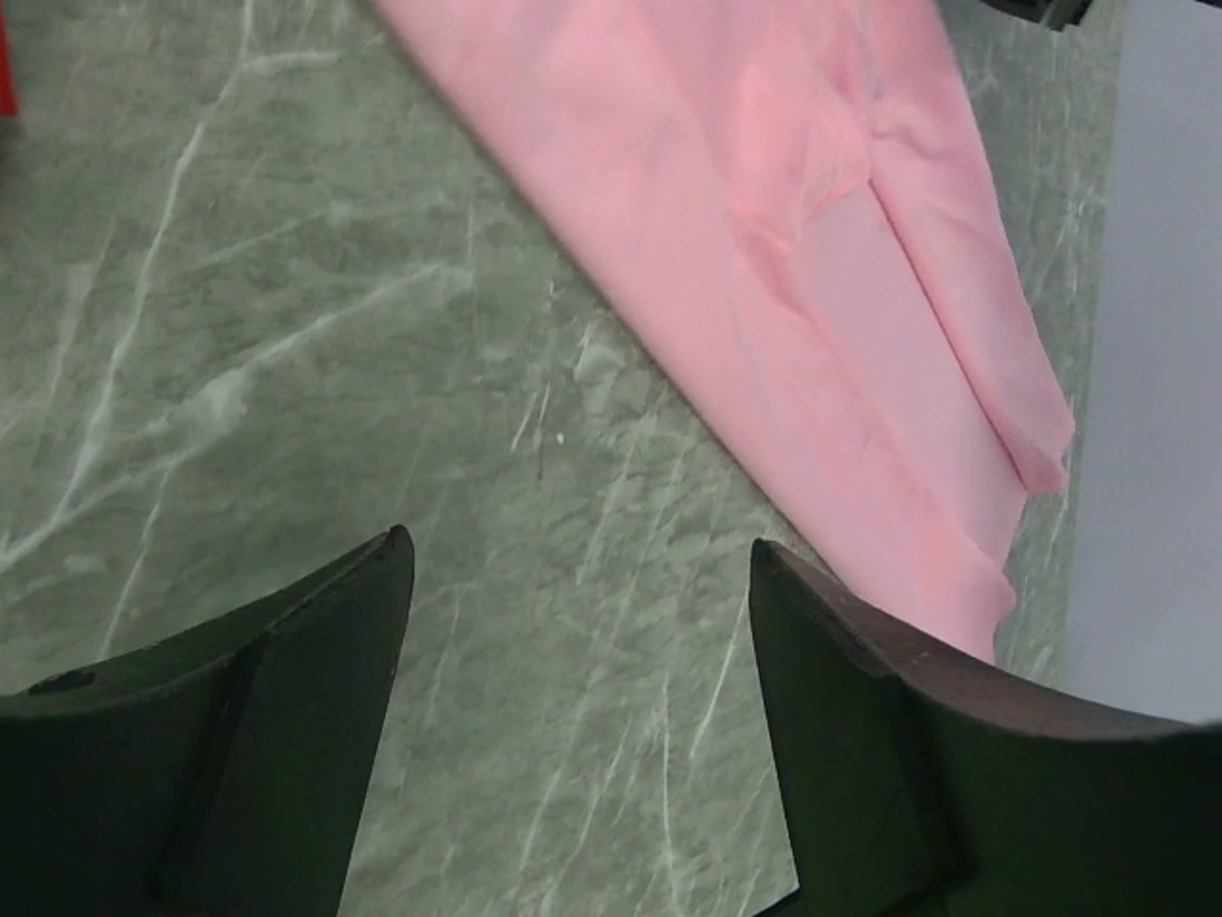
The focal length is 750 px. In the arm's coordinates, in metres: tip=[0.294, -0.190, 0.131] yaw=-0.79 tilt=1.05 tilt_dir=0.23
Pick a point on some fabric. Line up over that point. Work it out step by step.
Fabric: at (760, 170)
Going straight down, the gripper lands at: (342, 502)
Gap right in the image ≈ 0.187 m
Gap up in the image ≈ 0.142 m
Image right, in the arm's axes = (cos(yaw), sin(yaw)) = (cos(-0.79), sin(-0.79)) = (0.704, -0.710)
Image up, in the arm's axes = (-sin(yaw), cos(yaw)) = (0.710, 0.704)
Move = gap right × image right + gap up × image up = 0.187 × (0.704, -0.710) + 0.142 × (0.710, 0.704) = (0.232, -0.033) m
Target = tip + move = (0.294, -0.190) + (0.232, -0.033) = (0.526, -0.223) m
Distance to move = √(0.232² + (-0.033)²) = 0.234 m
Lined up already (within 0.02 m)? 0.234 ≥ 0.02, so no
